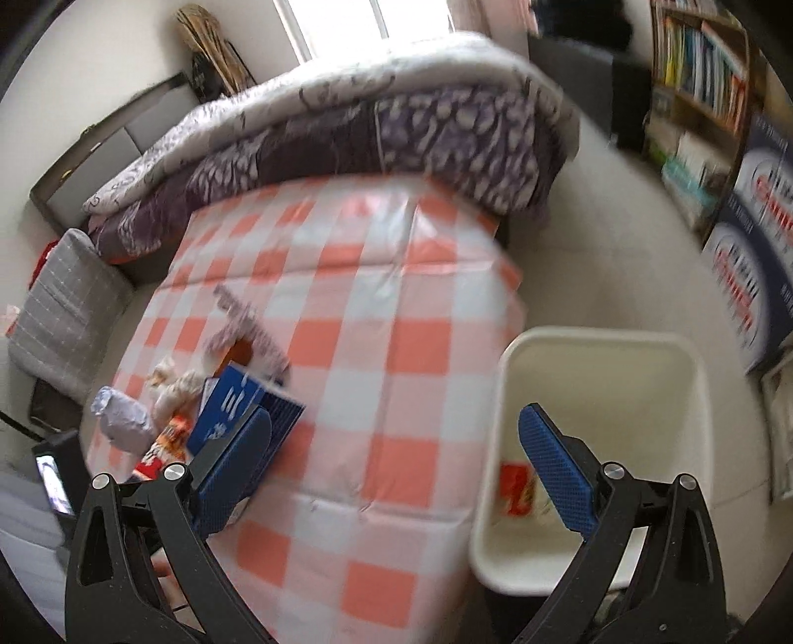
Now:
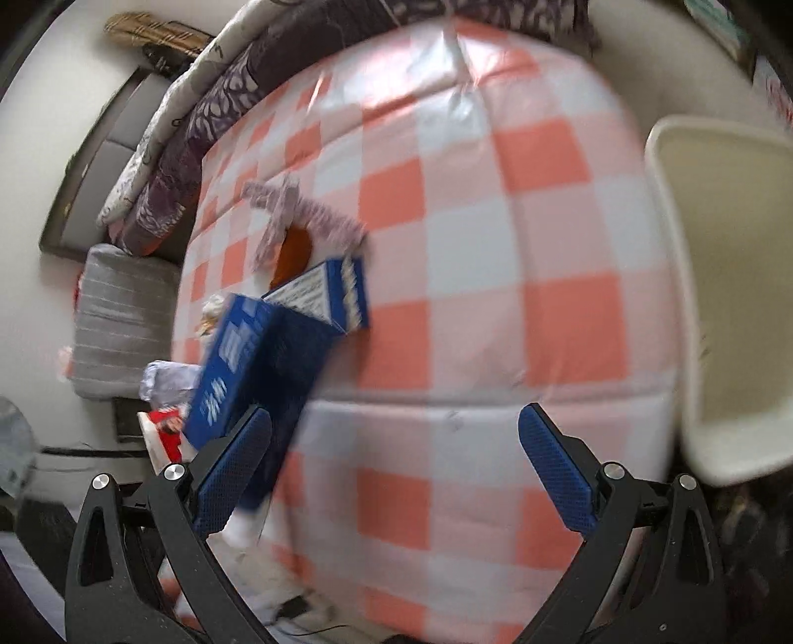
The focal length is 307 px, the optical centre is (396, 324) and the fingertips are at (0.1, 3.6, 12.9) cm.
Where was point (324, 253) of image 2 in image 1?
[258, 367]
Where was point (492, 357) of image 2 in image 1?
[344, 472]
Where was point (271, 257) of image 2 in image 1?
[221, 352]
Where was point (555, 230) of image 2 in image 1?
[407, 404]
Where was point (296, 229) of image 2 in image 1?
[244, 341]
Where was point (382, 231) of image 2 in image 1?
[300, 367]
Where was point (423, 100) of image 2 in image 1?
[363, 268]
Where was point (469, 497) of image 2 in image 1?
[315, 556]
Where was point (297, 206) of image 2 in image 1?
[250, 325]
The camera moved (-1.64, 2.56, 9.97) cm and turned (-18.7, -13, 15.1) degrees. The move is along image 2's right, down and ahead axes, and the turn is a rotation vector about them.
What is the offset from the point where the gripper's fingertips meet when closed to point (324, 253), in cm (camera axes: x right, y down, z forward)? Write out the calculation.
Same point in image 1: (258, 367)
Lens distortion: too large to triangulate
Depth by eye ≈ 24.2 cm
Right of the camera ≈ -5.9 cm
Down from the camera ≈ -5.8 cm
From the fingertips = (right, down, depth) − fingertips = (-5.9, -5.8, 24.2) − (0.1, 3.6, 12.9) = (-6.0, -9.4, 11.3) cm
Is that point where the fingertips would close? no
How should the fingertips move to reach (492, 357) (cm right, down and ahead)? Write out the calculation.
Same point in image 1: (344, 472)
Lens distortion: too large to triangulate
Depth by eye ≈ 16.0 cm
Right of the camera ≈ 5.2 cm
Down from the camera ≈ 1.8 cm
From the fingertips = (right, down, depth) − fingertips = (5.2, 1.8, 16.0) − (0.1, 3.6, 12.9) = (5.1, -1.8, 3.1) cm
Is that point where the fingertips would close? no
